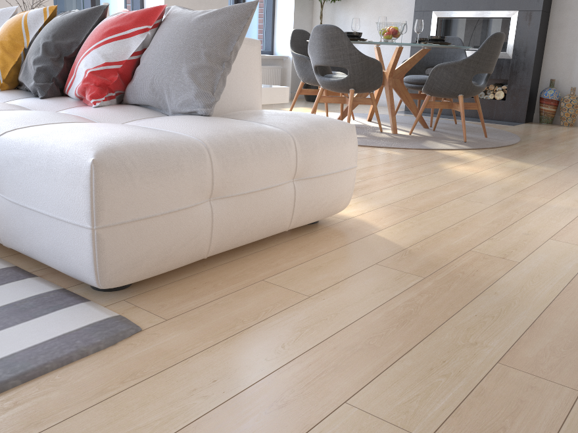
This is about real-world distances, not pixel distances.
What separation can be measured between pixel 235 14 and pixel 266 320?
1192 mm

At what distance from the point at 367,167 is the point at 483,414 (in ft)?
8.35

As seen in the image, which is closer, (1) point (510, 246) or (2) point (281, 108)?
(1) point (510, 246)

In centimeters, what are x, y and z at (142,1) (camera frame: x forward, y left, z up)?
(647, 163, 239)

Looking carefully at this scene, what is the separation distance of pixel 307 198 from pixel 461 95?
315 cm

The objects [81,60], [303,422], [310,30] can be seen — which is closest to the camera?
[303,422]

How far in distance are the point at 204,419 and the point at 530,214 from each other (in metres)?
2.06

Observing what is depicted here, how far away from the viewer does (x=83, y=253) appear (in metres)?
1.48

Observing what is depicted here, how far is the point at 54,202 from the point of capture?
4.94 feet

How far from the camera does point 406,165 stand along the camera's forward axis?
373cm

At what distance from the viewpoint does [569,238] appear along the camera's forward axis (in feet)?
7.70

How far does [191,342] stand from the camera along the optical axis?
54.6 inches

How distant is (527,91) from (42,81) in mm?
5506

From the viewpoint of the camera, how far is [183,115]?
80.4 inches

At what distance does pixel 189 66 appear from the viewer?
82.6 inches

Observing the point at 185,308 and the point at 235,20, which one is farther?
the point at 235,20

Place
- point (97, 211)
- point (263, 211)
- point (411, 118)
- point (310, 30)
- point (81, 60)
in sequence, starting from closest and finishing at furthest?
1. point (97, 211)
2. point (263, 211)
3. point (81, 60)
4. point (411, 118)
5. point (310, 30)

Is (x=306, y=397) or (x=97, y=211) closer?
(x=306, y=397)

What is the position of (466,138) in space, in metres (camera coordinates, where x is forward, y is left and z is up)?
(5.07, -1.54, 0.68)

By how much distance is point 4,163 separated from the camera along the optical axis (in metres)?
1.65

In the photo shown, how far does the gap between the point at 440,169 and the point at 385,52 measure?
180 inches

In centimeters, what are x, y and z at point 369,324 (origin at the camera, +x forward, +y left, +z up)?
(152, -21, -28)

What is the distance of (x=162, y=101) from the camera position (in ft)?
7.25
